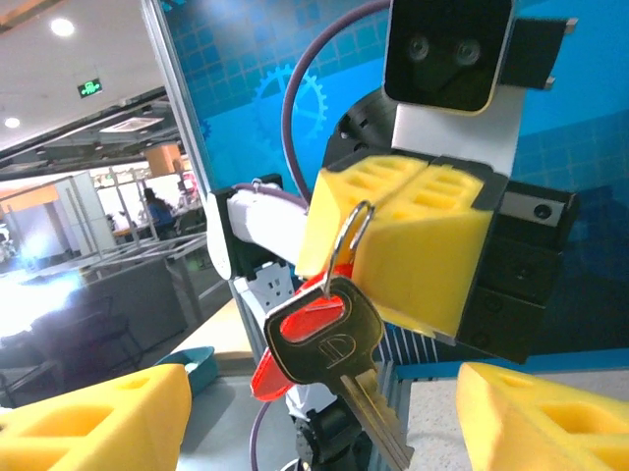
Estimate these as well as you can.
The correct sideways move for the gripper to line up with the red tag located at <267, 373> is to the left.
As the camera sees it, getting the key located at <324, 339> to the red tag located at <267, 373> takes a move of 1.4 centimetres left, 1.1 centimetres down and 0.8 centimetres forward.
